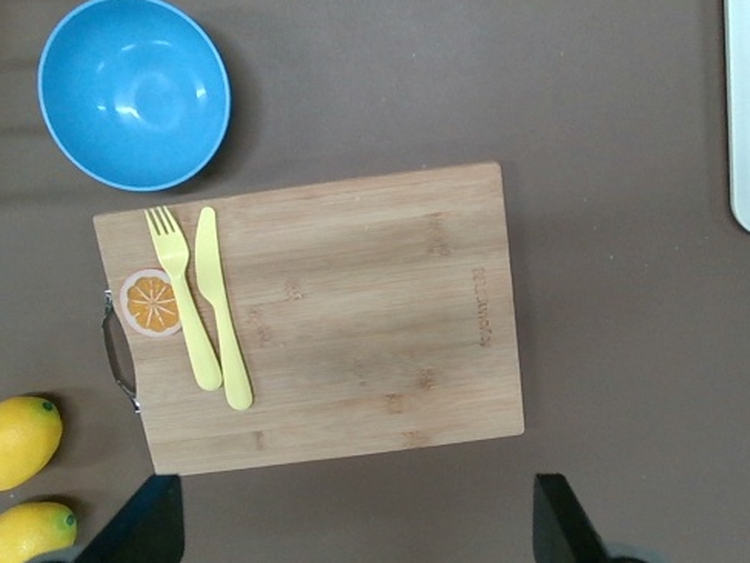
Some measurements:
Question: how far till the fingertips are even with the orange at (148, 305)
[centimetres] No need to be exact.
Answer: 32cm.

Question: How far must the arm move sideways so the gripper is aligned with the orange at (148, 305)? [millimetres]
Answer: Left by 194mm.

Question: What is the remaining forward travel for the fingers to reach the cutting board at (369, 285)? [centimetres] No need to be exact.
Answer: 33cm.

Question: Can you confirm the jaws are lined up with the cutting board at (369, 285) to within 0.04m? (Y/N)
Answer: Y.

